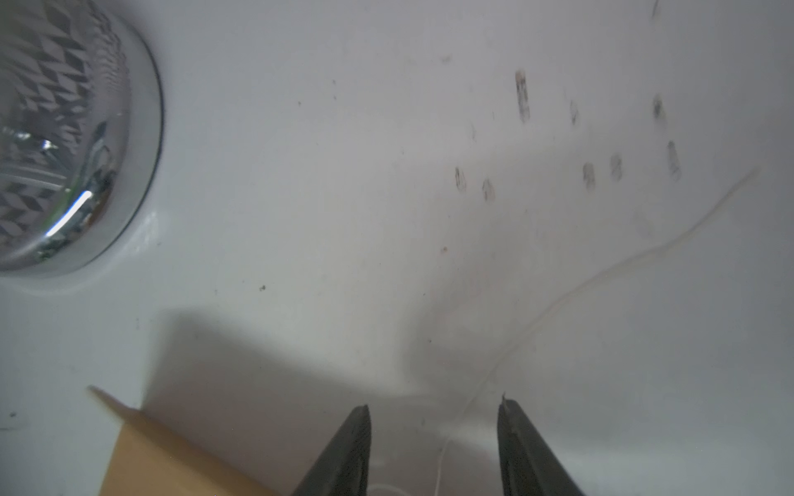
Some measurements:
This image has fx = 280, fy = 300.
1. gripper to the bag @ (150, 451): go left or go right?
Left for the bag @ (150, 451).
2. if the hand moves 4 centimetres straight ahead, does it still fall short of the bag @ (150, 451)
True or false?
false
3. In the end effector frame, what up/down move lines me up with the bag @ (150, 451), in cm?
The bag @ (150, 451) is 4.9 centimetres down.
